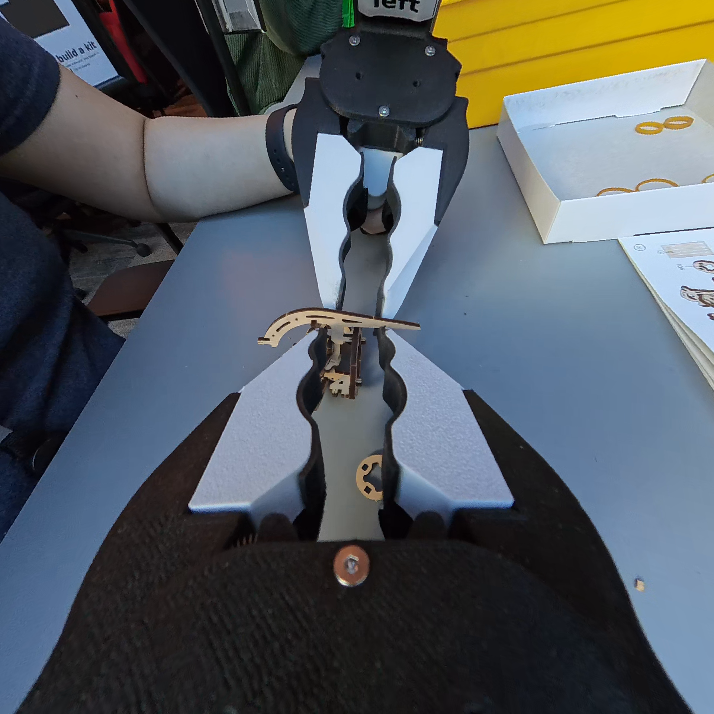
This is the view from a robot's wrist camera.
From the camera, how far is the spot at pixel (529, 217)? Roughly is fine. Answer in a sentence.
The distance between the lens and the spot at pixel (529, 217) is 24 cm.
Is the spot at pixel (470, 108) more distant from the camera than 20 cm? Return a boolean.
true
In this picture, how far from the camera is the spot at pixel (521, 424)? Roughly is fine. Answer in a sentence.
From where the picture was taken, the spot at pixel (521, 424) is about 16 cm away.
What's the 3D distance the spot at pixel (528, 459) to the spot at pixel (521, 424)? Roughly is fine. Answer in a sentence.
As the crow flies, the spot at pixel (528, 459) to the spot at pixel (521, 424) is 10 cm.
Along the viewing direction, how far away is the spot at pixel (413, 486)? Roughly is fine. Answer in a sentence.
The z-distance from the camera to the spot at pixel (413, 486) is 7 cm.
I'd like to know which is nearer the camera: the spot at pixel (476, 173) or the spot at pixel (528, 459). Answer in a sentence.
Comparing the spot at pixel (476, 173) with the spot at pixel (528, 459), the nearer to the camera is the spot at pixel (528, 459).
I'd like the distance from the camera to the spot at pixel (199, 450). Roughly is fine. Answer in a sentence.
The spot at pixel (199, 450) is at a depth of 8 cm.
